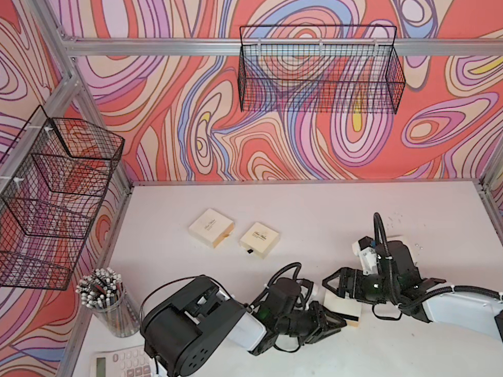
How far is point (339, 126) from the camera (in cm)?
111.7
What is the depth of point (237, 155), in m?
1.181
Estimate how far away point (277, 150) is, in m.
1.175
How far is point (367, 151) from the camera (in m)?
1.178
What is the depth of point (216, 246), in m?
1.059
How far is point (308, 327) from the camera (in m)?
0.830
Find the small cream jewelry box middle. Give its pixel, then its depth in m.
(259, 239), 1.043 m
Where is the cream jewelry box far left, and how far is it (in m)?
(212, 227), 1.065 m
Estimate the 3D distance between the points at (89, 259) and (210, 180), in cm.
42.4
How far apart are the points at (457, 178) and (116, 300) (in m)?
1.083
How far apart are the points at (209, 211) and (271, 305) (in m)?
0.440
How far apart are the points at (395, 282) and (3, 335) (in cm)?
76.9
